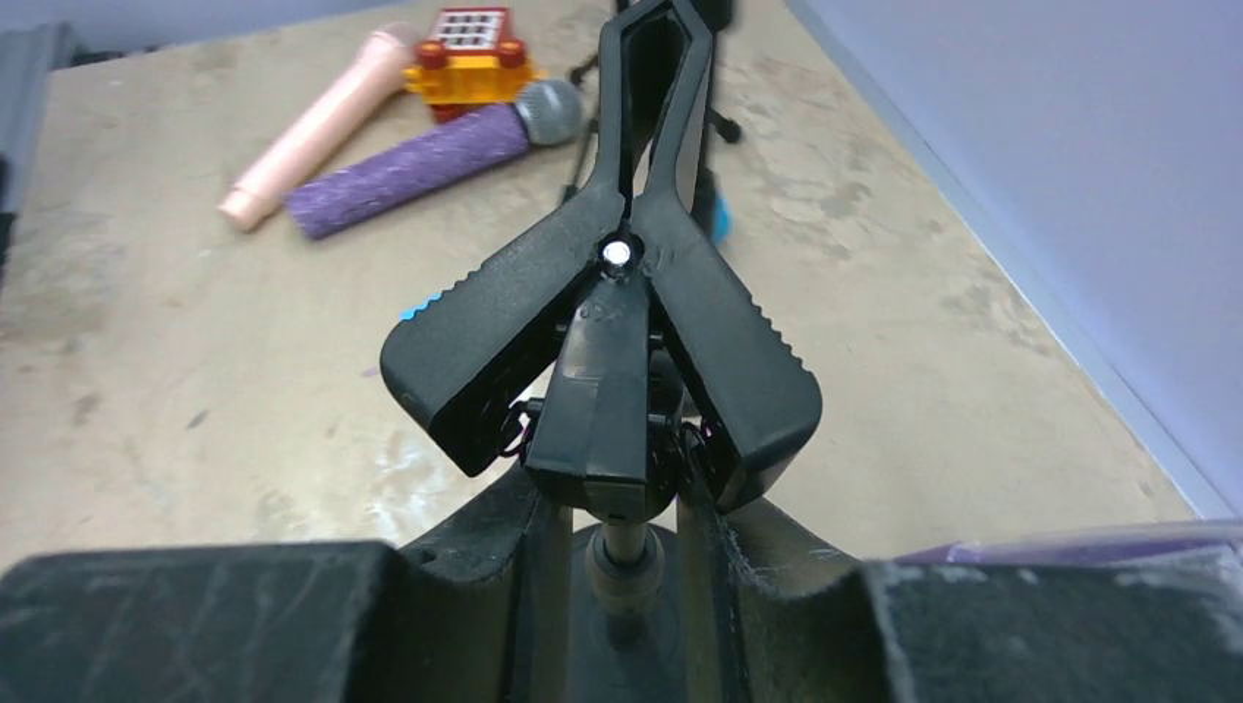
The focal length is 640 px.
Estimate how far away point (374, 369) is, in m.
0.424
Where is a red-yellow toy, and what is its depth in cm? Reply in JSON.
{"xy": [472, 72], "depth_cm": 51.8}
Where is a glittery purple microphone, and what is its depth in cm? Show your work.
Location: (494, 132)
Edge pixels: (290, 214), (580, 99)
Size in the image = sqrt((580 - 290)**2 + (214 - 99)**2) = 312 px
True size ~ 23.5 cm
Distance from the camera = focal length * true size / size in the image = 640 * 23.5 / 312 = 48.2 cm
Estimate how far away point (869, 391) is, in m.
0.412
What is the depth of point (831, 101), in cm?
56.2
